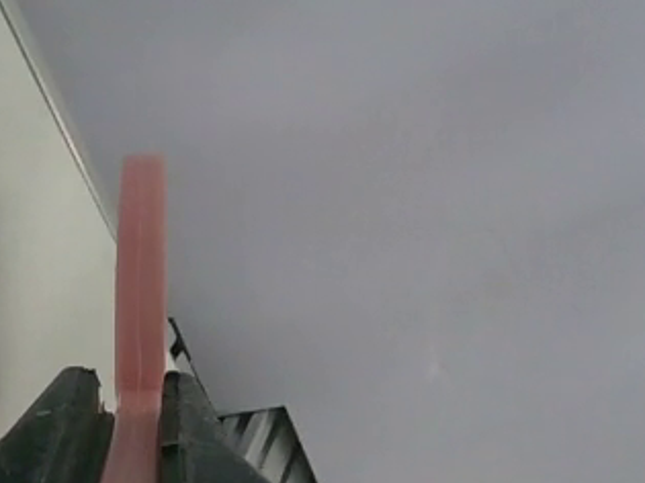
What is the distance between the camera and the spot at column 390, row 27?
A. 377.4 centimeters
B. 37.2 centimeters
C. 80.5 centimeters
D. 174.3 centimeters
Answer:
B
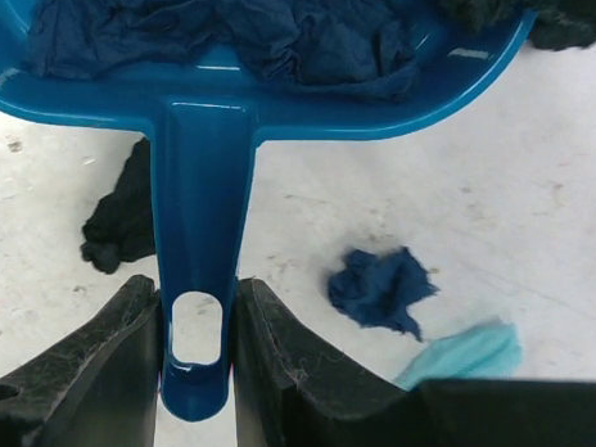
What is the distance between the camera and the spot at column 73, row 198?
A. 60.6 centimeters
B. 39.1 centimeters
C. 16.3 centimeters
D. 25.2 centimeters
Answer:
D
